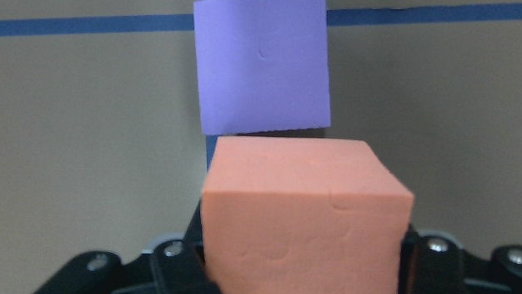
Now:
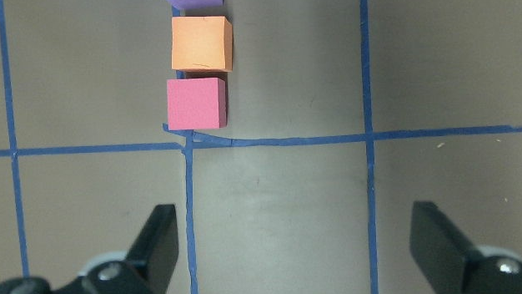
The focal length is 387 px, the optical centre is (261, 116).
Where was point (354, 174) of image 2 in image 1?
out of view
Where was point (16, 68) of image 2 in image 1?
out of view
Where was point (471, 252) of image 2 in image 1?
on the gripper
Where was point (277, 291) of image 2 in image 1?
out of view
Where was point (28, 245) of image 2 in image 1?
out of view
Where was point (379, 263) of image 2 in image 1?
out of view
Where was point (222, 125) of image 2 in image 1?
out of view
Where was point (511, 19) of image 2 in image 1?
out of view
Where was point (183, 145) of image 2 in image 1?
out of view
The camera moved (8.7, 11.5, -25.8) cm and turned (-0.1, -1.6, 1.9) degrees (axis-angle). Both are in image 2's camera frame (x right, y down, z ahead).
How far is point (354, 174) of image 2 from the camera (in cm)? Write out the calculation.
Same point in image 1: out of view, so can't triangulate
Depth ≈ 48.5 cm
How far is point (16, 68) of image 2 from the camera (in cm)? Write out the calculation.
Same point in image 1: out of view, so can't triangulate
Depth ≈ 50.2 cm
